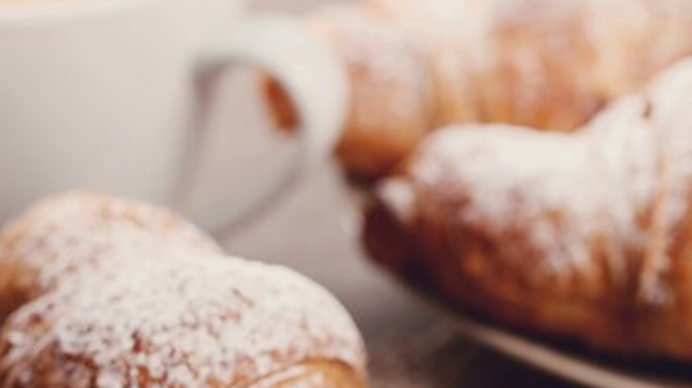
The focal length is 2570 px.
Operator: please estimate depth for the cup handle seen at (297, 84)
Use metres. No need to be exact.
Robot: Estimated at 0.60 m.
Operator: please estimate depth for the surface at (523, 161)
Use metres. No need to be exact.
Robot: Estimated at 0.57 m.
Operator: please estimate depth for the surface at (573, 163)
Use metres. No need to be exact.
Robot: Estimated at 0.56 m.
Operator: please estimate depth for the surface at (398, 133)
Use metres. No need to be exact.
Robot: Estimated at 0.64 m.
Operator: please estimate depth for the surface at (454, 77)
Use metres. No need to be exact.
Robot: Estimated at 0.64 m.
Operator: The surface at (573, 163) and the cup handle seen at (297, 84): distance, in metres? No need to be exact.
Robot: About 0.07 m, straight-line.
